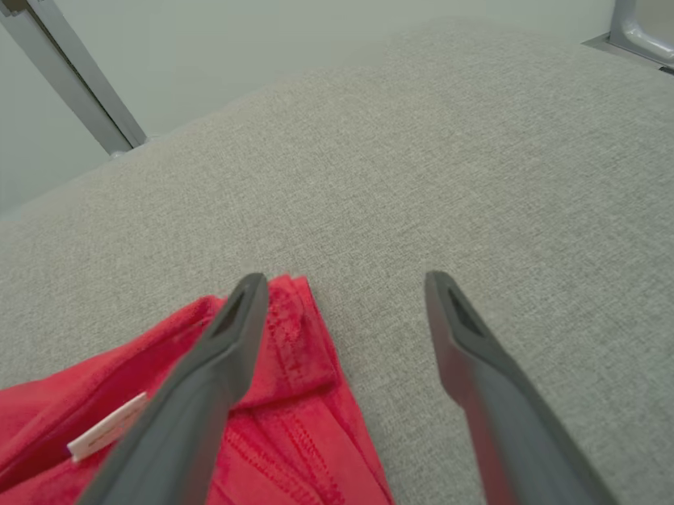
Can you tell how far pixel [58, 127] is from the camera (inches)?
About 24.4 in.
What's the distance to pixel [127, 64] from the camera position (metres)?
About 0.598 m.
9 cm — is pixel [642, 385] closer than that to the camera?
No.
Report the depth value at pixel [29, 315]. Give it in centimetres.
About 22.7 cm.
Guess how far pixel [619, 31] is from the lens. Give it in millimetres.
About 807 mm.
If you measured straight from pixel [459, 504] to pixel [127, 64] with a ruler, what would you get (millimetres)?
About 700 mm.
